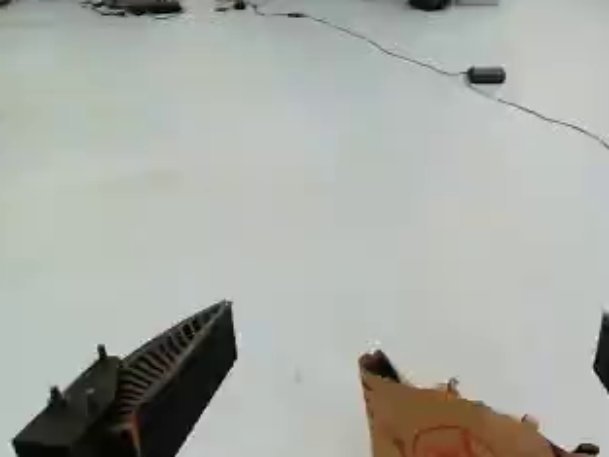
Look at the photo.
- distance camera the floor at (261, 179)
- Roughly 1.68 m from the viewpoint.
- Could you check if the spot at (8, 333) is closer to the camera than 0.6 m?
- No.
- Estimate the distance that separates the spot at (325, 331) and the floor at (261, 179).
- About 0.69 m.
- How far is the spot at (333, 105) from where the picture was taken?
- 2.02 m or so.
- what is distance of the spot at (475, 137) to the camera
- It's roughly 1.74 m from the lens.
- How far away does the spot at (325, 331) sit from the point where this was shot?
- It's roughly 1.18 m from the lens.
